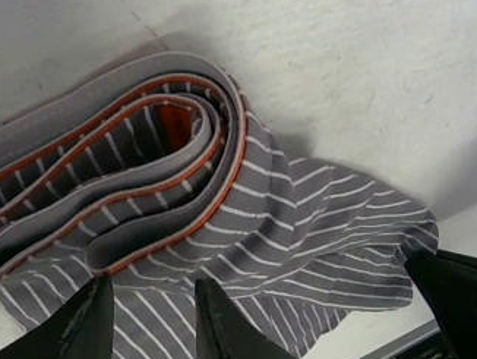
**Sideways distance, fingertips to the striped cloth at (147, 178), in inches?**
left 0.1 inches

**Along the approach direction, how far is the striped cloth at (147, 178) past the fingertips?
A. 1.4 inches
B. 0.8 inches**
B

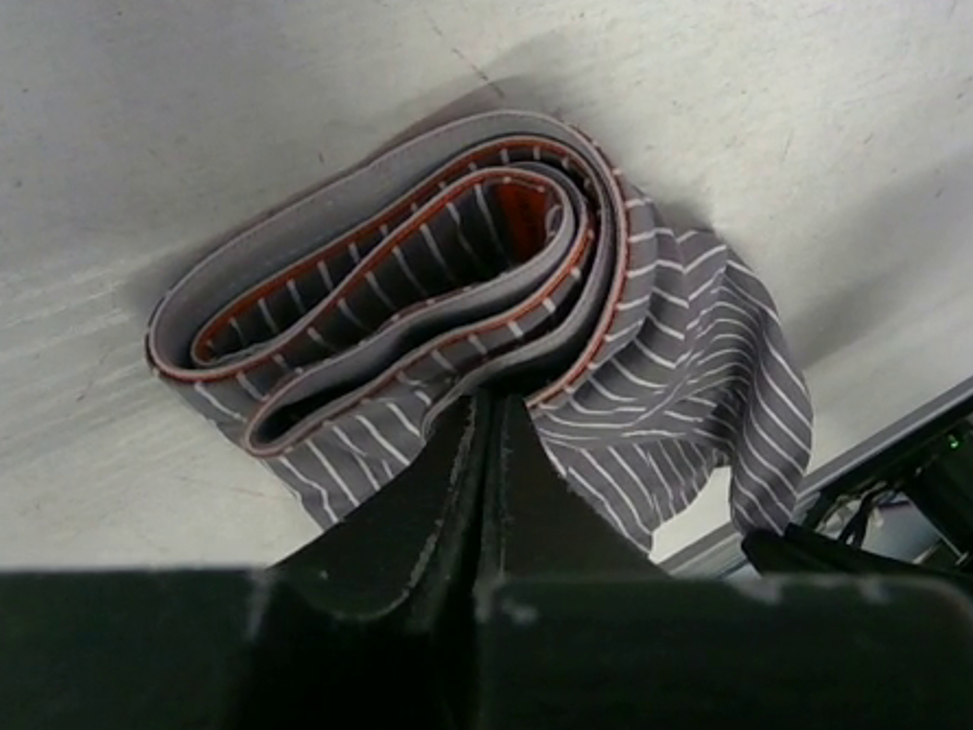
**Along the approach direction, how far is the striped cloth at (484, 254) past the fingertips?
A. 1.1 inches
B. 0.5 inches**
A

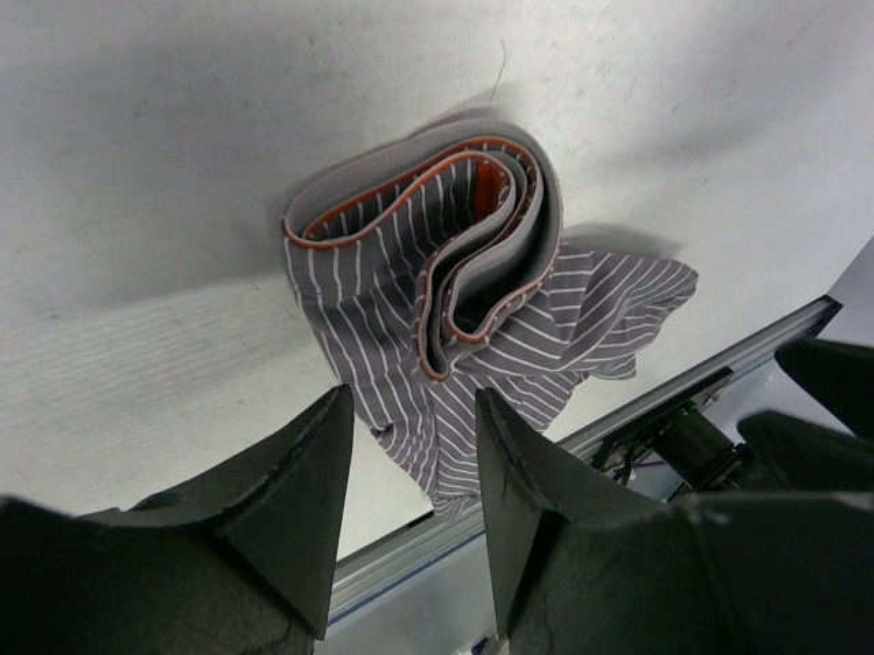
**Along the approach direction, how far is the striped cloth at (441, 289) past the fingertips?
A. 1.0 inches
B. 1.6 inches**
A

